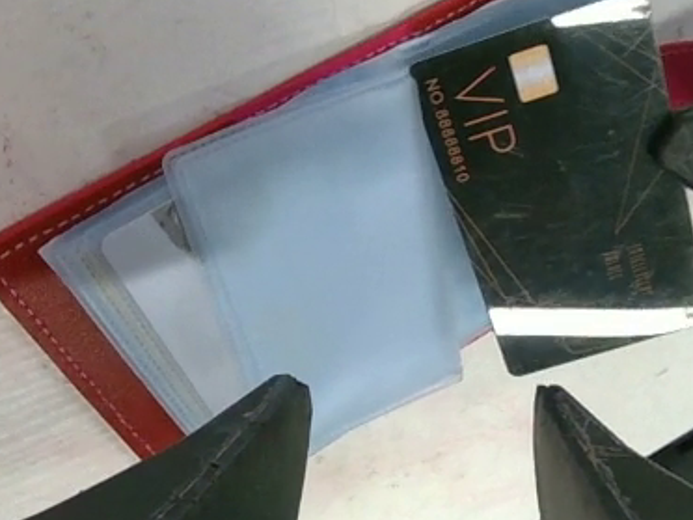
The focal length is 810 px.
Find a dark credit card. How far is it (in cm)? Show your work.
Pixel: (544, 101)
Opposite edges: (526, 27), (618, 345)
Size in the image = sqrt((618 - 526)^2 + (345 - 27)^2) = 331 px
Actual size: about 8.0 cm
Distance = focal length * actual size / size in the image = 810 * 8.0 / 331 = 19.6 cm
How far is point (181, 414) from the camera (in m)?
0.19
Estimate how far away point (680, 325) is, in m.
0.20
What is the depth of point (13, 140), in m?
0.15
